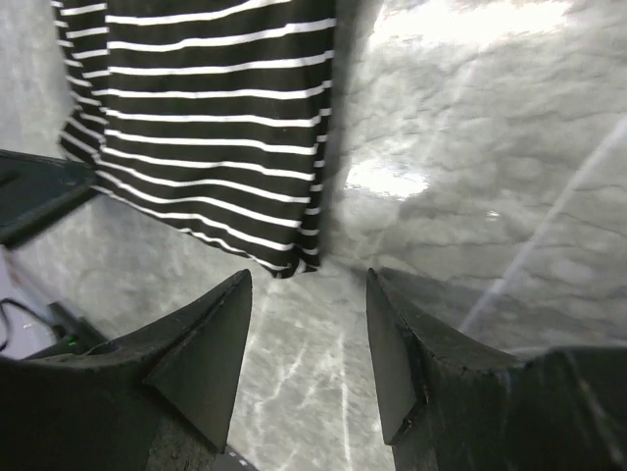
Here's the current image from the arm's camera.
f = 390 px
How far apart are pixel column 496, row 149 and pixel column 327, row 79 in real space, point to point? (in inches)

roughly 2.3 in

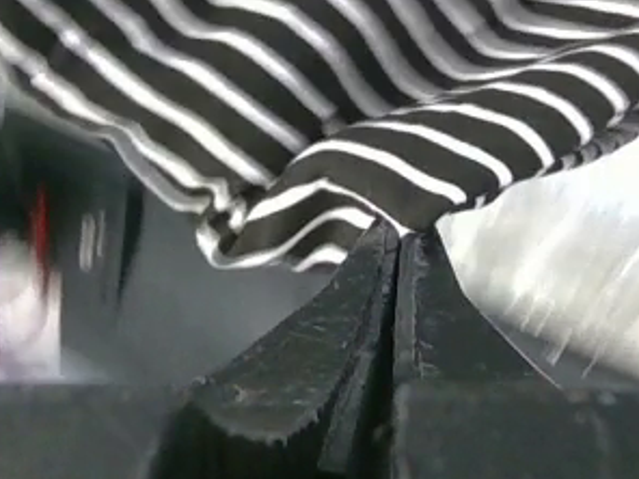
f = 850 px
How far apart are pixel column 294, row 93 and pixel column 9, row 339 in real space, point to point? (in inches)

roughly 15.7 in

